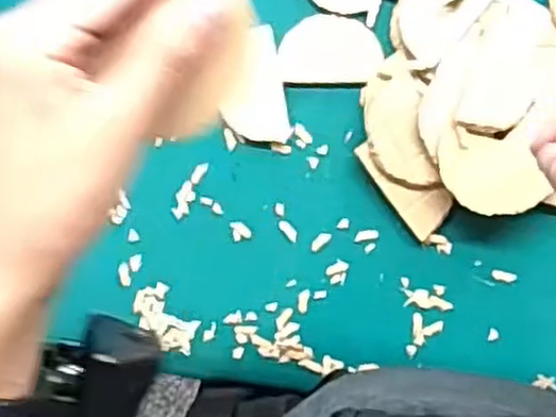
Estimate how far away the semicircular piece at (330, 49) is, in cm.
48.8
